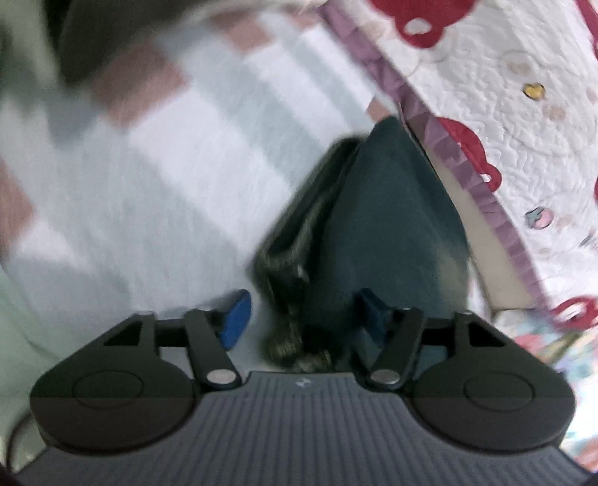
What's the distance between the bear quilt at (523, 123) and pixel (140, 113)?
54.8 centimetres
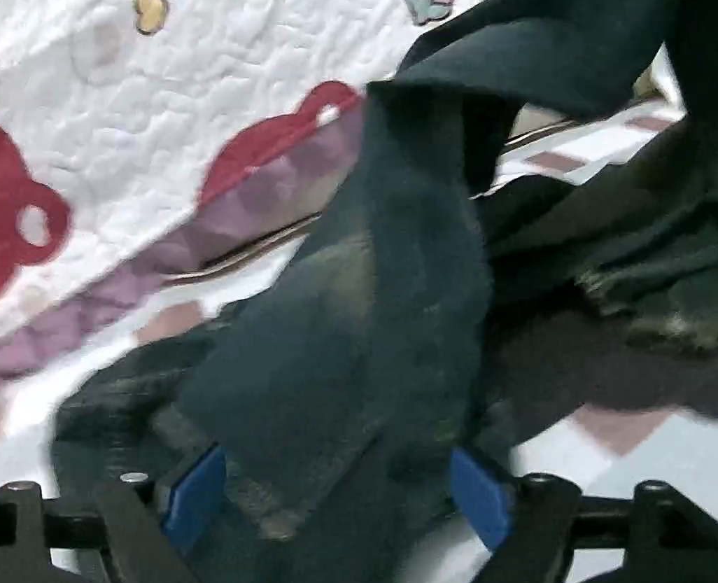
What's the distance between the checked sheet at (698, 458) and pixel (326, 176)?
39.2 centimetres
